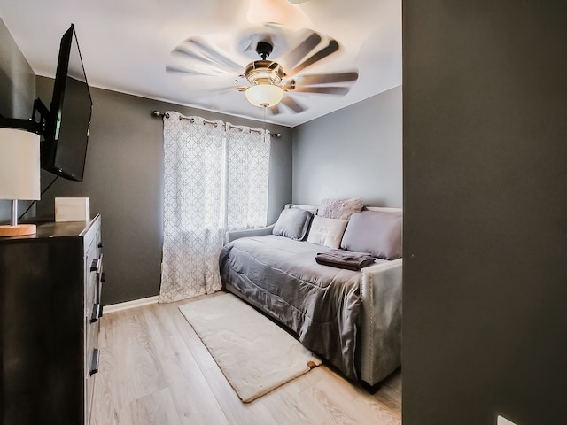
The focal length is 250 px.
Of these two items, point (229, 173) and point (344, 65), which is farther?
point (229, 173)

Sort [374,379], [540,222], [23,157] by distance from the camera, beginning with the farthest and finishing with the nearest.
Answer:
[374,379]
[23,157]
[540,222]

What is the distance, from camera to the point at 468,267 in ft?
1.91

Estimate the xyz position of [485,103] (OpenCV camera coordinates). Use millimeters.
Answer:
(435, -235, 544)

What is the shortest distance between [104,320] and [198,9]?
2.83 metres

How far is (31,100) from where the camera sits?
2148mm

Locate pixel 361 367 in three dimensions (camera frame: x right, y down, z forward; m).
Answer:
(0.51, 1.01, 1.64)

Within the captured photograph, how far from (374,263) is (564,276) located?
5.39 feet

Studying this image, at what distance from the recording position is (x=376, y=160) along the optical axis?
2.89 m

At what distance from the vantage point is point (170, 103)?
304 centimetres

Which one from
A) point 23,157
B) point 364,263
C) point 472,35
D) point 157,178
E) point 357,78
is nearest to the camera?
point 472,35

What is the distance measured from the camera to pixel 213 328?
235 centimetres

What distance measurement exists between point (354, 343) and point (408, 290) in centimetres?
112

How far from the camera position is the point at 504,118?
52cm

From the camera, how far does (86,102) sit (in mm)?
1882

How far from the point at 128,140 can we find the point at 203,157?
0.80m

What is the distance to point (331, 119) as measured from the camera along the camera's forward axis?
344 centimetres

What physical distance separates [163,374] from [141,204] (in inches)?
72.5

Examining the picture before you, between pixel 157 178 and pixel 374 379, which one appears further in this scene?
pixel 157 178

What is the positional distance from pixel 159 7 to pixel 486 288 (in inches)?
80.5

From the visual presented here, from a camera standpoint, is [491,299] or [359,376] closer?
[491,299]

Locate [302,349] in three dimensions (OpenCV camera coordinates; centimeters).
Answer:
(15, 110, 204)

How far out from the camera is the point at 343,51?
1.93 meters
